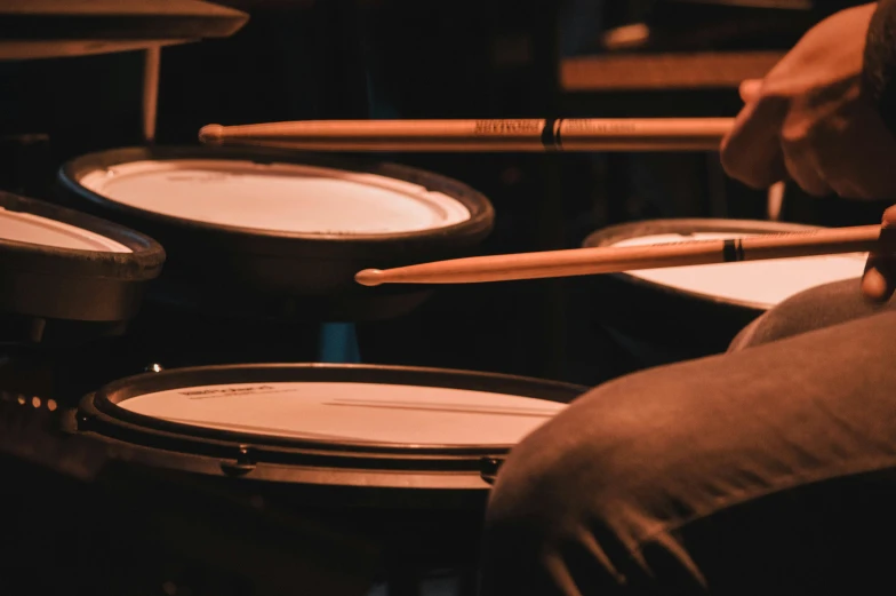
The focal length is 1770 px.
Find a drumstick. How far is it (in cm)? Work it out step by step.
Pixel: (482, 136)
Edge pixels: (199, 136), (729, 127)
Apparent size = √((729 − 199)² + (136 − 127)²) = 530 px
Real size ≈ 28.7 cm
Depth = focal length × real size / apparent size = 1770 × 28.7 / 530 = 95.8 cm
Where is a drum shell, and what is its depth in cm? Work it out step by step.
Pixel: (313, 455)
Edge pixels: (71, 423), (583, 391)
Apparent size = √((583 − 71)² + (423 − 391)²) = 513 px
Real size ≈ 23.4 cm
Depth = focal length × real size / apparent size = 1770 × 23.4 / 513 = 80.7 cm
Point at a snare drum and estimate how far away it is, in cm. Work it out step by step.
Pixel: (336, 439)
Edge pixels: (79, 415), (562, 408)
Apparent size = √((562 − 79)² + (415 − 408)²) = 483 px
Real size ≈ 23.2 cm
Depth = focal length × real size / apparent size = 1770 × 23.2 / 483 = 85.0 cm
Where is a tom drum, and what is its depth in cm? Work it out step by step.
Pixel: (701, 288)
Edge pixels: (596, 307), (863, 259)
Apparent size = √((863 − 596)² + (307 − 259)²) = 271 px
Real size ≈ 16.8 cm
Depth = focal length × real size / apparent size = 1770 × 16.8 / 271 = 109.7 cm
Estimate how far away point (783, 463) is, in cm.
70.8
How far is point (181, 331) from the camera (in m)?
1.17
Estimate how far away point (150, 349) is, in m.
1.20
